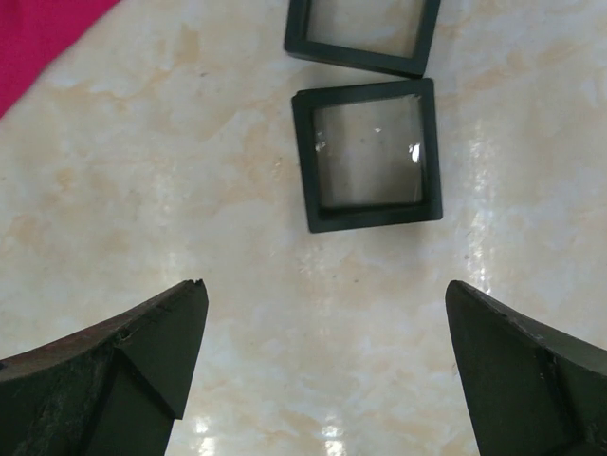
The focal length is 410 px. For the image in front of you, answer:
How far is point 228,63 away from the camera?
0.738 ft

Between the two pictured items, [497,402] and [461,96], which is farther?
[461,96]

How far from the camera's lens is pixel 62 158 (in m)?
0.257

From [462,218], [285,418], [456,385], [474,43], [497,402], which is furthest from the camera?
[285,418]

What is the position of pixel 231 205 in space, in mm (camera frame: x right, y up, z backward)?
(-41, 13, -243)

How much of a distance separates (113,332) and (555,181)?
213 millimetres

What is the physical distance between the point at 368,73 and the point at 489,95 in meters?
0.063

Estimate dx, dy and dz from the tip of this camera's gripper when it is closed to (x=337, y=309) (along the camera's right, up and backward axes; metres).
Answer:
(0.014, -0.027, -0.097)

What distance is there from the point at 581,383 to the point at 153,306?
0.329ft

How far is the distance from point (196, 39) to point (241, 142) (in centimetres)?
5.9

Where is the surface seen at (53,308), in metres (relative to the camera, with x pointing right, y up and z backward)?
(-0.167, -0.054, -0.285)

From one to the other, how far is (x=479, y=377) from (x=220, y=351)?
0.192 metres

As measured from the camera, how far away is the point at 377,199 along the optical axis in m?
0.226

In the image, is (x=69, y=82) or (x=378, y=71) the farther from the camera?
(x=69, y=82)

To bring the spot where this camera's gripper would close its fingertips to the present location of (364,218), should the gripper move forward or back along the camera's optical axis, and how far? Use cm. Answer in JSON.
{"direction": "forward", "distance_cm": 6.2}

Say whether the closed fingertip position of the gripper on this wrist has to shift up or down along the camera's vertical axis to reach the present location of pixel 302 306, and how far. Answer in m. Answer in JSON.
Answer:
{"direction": "down", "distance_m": 0.026}

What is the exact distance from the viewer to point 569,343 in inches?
3.33

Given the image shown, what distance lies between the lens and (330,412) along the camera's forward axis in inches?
10.37

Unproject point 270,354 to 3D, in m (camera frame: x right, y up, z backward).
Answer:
(-0.020, -0.080, -0.262)

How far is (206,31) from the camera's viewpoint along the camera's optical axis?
22.3 cm

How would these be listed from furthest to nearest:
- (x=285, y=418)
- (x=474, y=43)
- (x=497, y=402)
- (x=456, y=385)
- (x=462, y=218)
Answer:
(x=285, y=418) > (x=456, y=385) > (x=462, y=218) > (x=474, y=43) > (x=497, y=402)

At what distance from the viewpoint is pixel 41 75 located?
247mm

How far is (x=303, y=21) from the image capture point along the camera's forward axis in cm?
19.8

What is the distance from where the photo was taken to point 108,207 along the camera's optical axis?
0.259 metres

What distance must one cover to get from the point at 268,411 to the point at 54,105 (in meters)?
0.230

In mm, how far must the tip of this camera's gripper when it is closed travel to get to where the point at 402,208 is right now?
83
